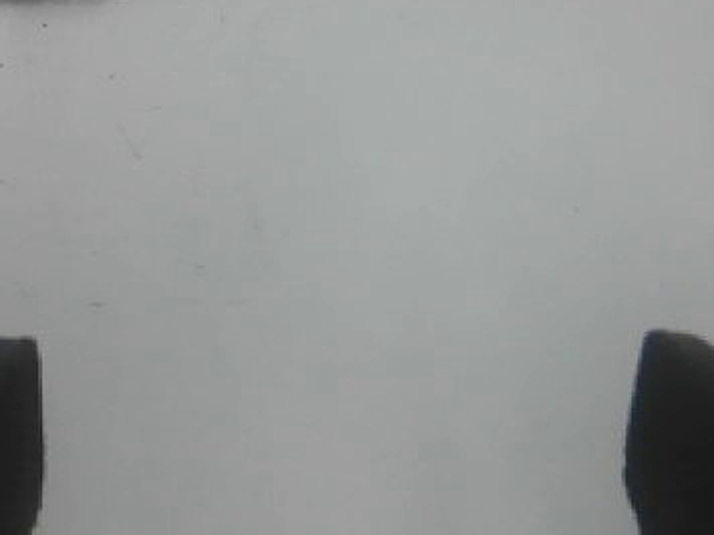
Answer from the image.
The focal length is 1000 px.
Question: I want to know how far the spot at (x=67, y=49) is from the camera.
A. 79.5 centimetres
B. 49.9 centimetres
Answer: B.

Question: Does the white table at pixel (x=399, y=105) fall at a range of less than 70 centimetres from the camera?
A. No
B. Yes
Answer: B.

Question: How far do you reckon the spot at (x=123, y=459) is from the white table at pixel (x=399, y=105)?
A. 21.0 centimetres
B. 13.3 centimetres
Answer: A.

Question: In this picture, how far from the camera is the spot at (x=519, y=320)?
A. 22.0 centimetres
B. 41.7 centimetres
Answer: B.

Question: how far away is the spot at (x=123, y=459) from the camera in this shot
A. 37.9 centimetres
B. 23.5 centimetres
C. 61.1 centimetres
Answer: A.

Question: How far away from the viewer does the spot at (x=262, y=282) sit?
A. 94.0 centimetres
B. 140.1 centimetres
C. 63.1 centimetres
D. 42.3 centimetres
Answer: D.

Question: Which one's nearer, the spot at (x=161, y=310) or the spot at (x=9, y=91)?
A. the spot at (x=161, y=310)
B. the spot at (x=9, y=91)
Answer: A.

